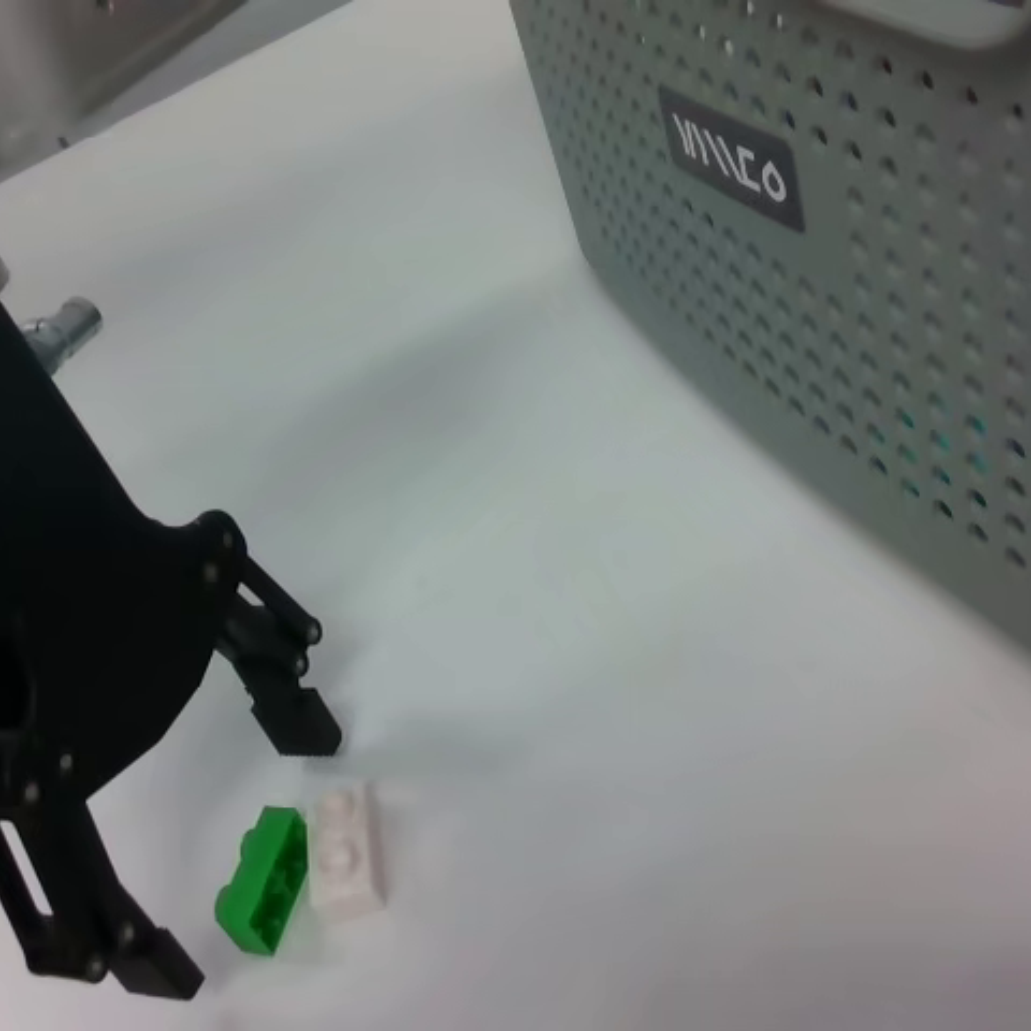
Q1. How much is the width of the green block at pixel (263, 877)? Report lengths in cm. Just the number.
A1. 1.7

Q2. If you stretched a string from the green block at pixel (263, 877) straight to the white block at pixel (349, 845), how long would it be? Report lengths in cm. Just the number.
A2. 2.2

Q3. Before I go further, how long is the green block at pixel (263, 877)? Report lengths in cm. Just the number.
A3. 3.4

